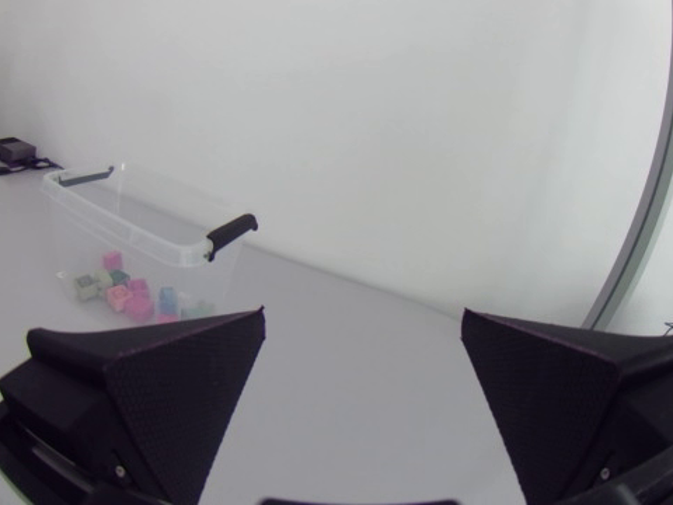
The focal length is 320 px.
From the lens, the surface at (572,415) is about 44 millimeters away.
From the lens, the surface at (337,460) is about 297 millimeters away.
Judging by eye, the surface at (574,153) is 593 millimeters from the camera.
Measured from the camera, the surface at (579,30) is 472 millimeters away.
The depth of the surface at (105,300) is 334 millimeters.
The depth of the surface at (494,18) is 510 millimeters.
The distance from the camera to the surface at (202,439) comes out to 64 millimeters.
